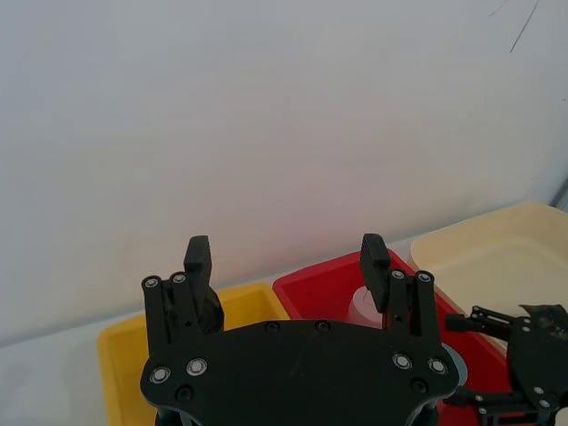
<question>please estimate depth for pixel <145, 159></question>
<answer>344 mm</answer>
<question>please estimate depth for pixel <511, 174></question>
<answer>682 mm</answer>
<question>please estimate depth for pixel <359, 82></question>
<answer>403 mm</answer>
<question>please estimate depth for pixel <16, 144></question>
<answer>287 mm</answer>
